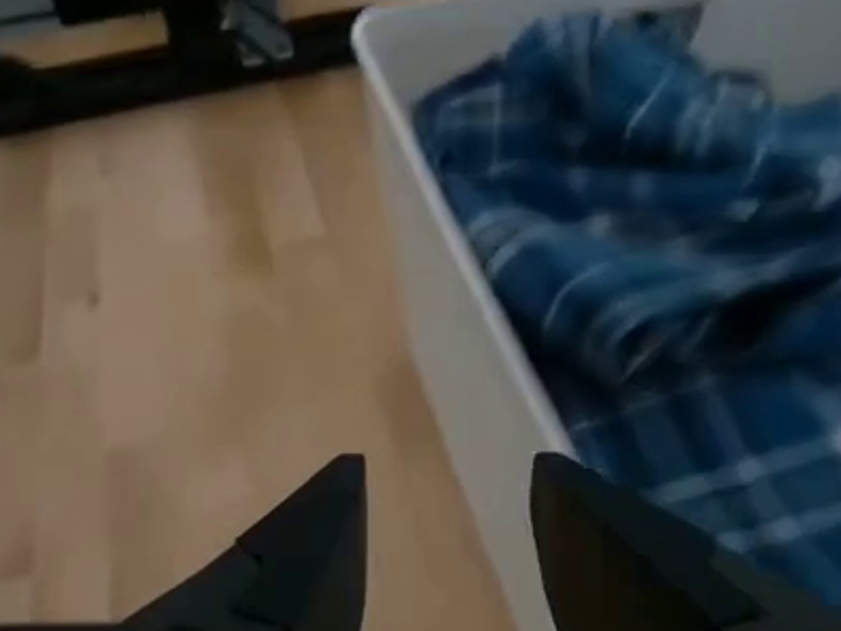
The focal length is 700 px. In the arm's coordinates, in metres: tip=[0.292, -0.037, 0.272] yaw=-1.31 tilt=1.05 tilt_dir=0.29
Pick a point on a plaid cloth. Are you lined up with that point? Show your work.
Plaid cloth: at (722, 313)
Going straight down, the gripper lands: below the picture
Offset right in the picture ≈ 0.083 m
Offset up in the picture ≈ 0.080 m
Picture right, in the arm's axes = (cos(yaw), sin(yaw)) = (cos(-1.31), sin(-1.31)) = (0.258, -0.966)
Picture up, in the arm's axes = (-sin(yaw), cos(yaw)) = (0.966, 0.258)
Move = offset right * picture right + offset up * picture up = 0.083 * (0.258, -0.966) + 0.080 * (0.966, 0.258) = (0.099, -0.060) m
Goal = tip + move = (0.292, -0.037) + (0.099, -0.060) = (0.391, -0.097) m
Distance to move = sqrt(0.099^2 + (-0.060)^2) = 0.116 m
Lined up (within 0.02 m)? 0.116 >= 0.02, so no
